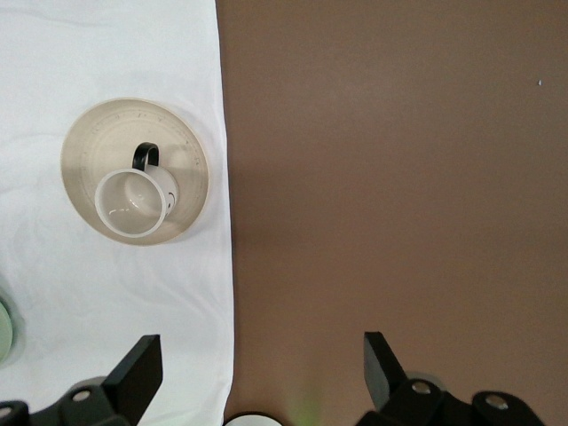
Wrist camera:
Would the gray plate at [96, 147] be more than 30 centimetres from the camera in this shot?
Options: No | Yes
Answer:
Yes
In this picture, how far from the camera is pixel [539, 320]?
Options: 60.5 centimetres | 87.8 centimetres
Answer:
60.5 centimetres
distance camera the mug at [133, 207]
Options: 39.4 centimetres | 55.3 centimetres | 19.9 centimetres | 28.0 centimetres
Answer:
55.3 centimetres
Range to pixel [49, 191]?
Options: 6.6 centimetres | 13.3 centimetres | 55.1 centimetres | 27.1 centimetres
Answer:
55.1 centimetres
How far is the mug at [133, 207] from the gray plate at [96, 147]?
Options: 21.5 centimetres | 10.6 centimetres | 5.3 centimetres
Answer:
10.6 centimetres
